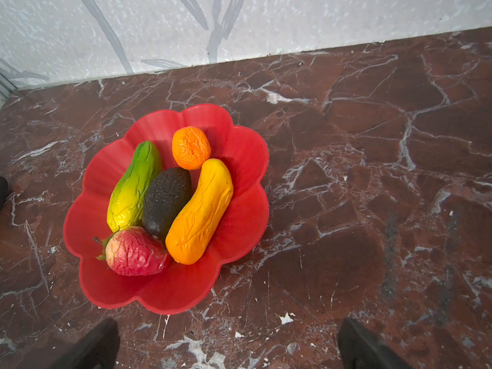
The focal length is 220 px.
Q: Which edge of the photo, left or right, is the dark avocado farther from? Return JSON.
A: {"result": "right"}
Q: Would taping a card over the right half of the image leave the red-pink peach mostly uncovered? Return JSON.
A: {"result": "yes"}
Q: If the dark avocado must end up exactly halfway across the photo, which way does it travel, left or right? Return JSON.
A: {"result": "right"}
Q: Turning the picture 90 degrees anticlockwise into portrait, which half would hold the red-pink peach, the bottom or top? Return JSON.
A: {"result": "bottom"}
